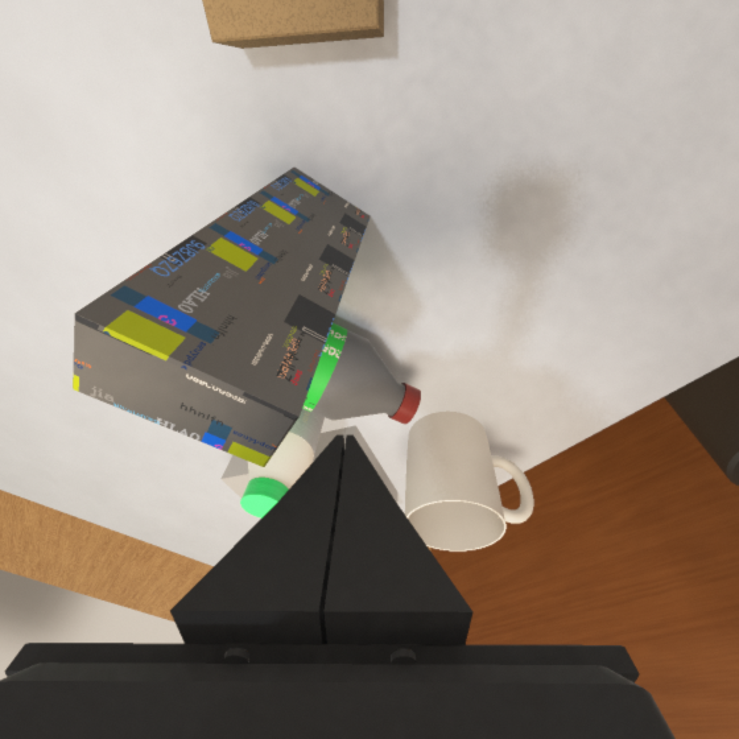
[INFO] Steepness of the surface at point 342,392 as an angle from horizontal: 22 deg
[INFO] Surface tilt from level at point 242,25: 0 deg
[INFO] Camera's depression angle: 51 deg
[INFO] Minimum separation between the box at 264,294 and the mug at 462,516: 164mm
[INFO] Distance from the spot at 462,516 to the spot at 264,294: 283mm
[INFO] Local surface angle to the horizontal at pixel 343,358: 61 deg
